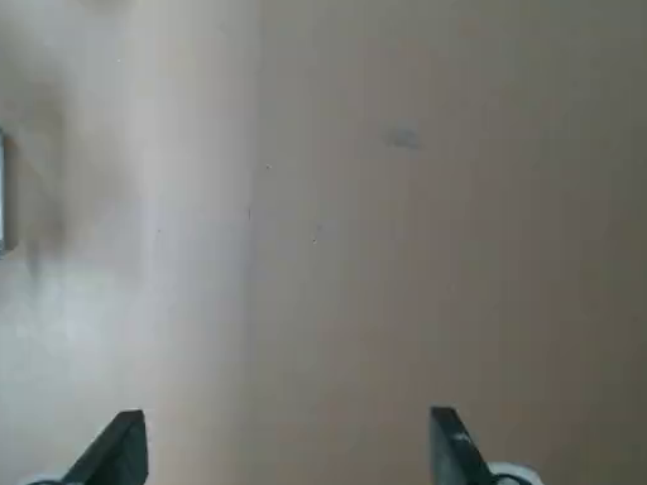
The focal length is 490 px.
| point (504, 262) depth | 57.4 centimetres. |
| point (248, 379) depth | 61.8 centimetres. |
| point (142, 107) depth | 57.4 centimetres. |
